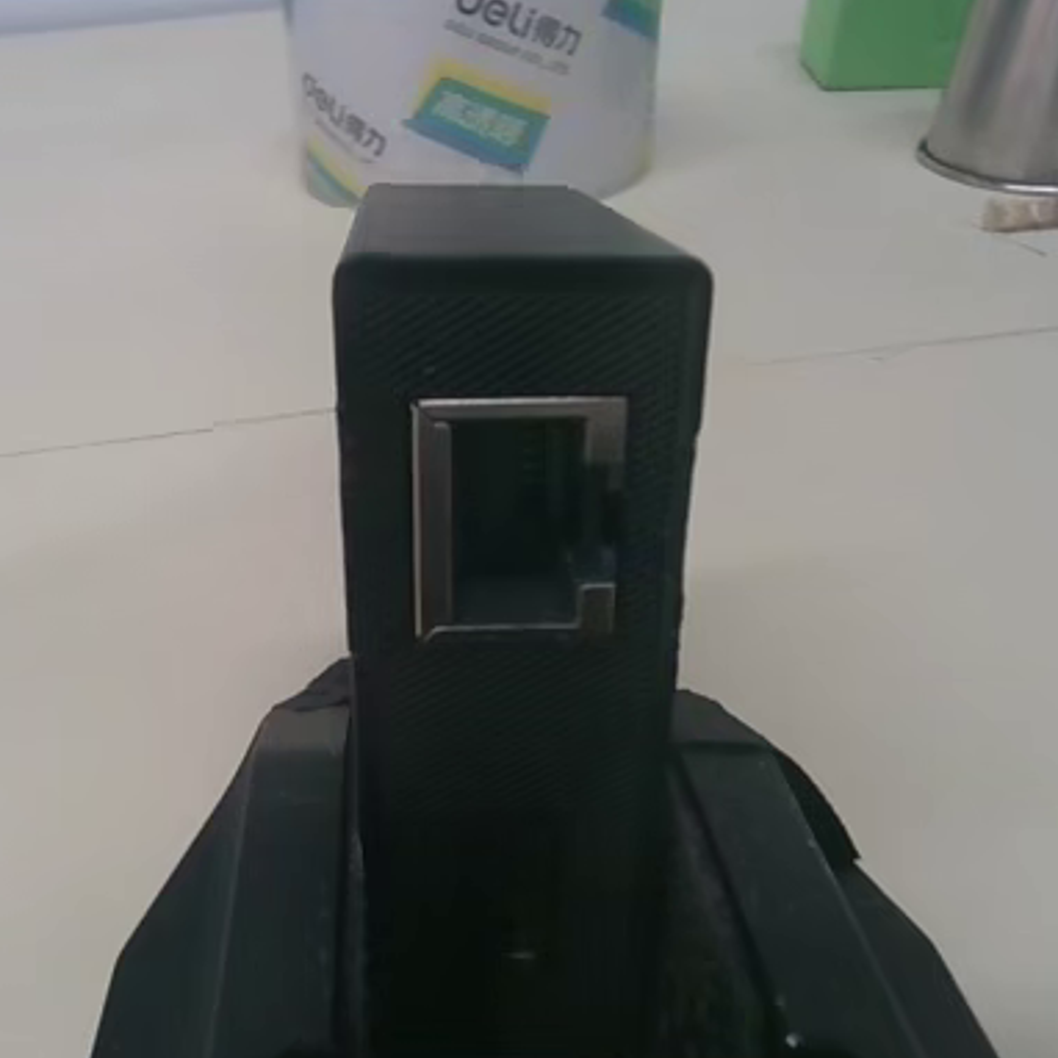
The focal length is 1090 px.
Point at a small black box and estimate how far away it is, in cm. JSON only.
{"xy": [522, 330], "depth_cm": 6.6}
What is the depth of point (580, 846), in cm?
7.6
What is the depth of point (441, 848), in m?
0.076
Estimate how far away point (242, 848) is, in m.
0.069
